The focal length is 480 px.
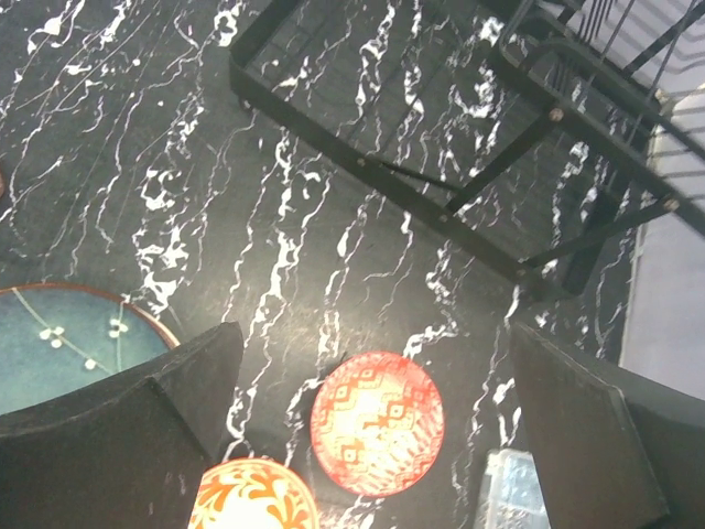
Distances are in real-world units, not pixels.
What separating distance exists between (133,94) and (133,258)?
16.5 centimetres

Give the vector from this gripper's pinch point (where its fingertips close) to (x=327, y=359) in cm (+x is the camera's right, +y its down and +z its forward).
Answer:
(-2.4, 7.3, 31.4)

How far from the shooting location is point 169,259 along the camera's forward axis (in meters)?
0.45

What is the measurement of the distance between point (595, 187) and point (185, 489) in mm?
594

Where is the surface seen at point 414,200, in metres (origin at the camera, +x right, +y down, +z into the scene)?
(0.061, -0.063, 0.464)

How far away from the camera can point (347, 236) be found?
19.45 inches

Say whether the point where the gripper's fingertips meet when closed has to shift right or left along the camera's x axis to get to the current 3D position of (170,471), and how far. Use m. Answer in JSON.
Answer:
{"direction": "left", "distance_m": 0.039}

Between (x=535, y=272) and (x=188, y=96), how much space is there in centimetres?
39.1

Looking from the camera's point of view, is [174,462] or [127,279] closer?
[174,462]

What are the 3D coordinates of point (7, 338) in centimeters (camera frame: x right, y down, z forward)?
(-26.2, 5.7, 37.5)

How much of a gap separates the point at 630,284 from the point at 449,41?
367mm

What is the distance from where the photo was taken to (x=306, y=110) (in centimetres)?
51.4

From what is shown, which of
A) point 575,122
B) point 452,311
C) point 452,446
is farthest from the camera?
point 452,311

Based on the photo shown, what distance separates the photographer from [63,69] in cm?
47.1

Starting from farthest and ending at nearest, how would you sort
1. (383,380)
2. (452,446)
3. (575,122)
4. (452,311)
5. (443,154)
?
1. (443,154)
2. (452,311)
3. (452,446)
4. (383,380)
5. (575,122)

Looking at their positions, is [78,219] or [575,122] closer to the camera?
[575,122]

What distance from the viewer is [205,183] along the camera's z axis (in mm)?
476

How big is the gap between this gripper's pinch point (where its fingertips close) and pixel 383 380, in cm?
30.2

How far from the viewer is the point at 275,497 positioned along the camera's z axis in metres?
0.41

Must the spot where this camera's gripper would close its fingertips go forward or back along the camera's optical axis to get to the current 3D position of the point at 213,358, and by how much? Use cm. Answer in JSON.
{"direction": "back", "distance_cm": 2.3}

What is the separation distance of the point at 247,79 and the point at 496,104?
11.71 inches

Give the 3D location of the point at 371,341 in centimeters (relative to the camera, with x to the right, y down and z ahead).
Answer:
(2.0, 7.6, 47.6)

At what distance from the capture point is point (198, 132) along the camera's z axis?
0.48 metres

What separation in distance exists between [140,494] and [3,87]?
507 mm

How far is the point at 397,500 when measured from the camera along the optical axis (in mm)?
449

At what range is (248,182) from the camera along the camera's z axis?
0.48m

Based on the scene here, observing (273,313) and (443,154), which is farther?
(443,154)
